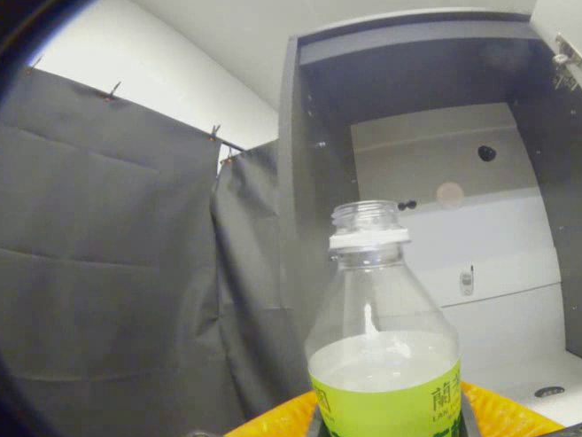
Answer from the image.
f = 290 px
Input: How far back from the lens is the grey cabinet at <467, 180>? Round it.
Output: 34 centimetres
Input: Report the depth value at the point at <580, 284>. Round it.
Output: 20 centimetres
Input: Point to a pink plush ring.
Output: pink plush ring not found
